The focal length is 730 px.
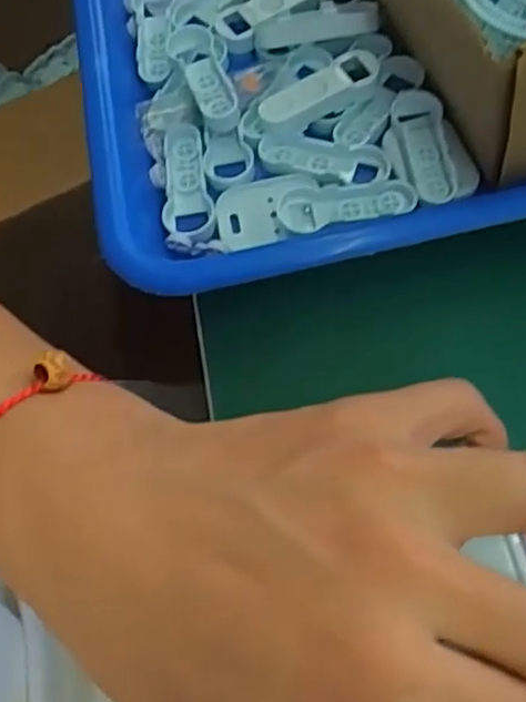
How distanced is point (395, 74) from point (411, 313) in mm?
102

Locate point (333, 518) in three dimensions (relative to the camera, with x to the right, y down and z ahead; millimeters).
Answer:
(15, 34, 155)

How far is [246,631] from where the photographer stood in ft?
0.479

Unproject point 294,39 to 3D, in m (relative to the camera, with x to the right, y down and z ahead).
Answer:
(0.013, -0.124, 0.282)

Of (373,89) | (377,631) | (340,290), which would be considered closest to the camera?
(377,631)

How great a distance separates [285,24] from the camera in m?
0.285

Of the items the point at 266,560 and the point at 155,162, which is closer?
the point at 266,560

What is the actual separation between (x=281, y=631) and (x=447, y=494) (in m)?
0.045

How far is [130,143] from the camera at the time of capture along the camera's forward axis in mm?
279

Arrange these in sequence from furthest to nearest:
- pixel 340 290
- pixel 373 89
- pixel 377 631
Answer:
pixel 373 89
pixel 340 290
pixel 377 631

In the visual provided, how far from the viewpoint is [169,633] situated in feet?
0.486

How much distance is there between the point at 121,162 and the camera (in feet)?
0.896

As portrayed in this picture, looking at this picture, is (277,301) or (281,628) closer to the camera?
(281,628)

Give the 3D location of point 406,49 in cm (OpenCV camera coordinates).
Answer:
(5.7, -11.9, 27.8)

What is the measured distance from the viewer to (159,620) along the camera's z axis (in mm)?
149

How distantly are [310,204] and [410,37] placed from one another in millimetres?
76

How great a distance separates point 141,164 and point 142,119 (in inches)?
0.77

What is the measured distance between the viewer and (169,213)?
0.272 m

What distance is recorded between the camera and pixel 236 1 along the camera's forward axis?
0.300 meters

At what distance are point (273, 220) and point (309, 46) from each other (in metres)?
0.077

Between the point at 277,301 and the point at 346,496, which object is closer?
the point at 346,496

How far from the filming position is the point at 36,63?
0.792 meters
